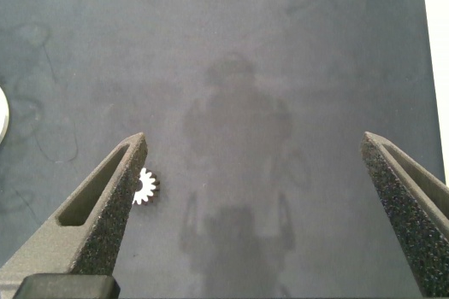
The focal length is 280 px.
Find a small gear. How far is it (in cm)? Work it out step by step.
Location: (149, 183)
Edges: (143, 204), (152, 172)
Apparent size = sqrt((152 - 143)^2 + (204 - 172)^2) = 33 px
True size: about 3.7 cm
Depth = focal length * true size / apparent size = 280 * 3.7 / 33 = 31.4 cm
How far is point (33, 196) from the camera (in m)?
0.328
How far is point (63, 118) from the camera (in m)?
0.345
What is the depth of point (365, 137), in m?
0.122
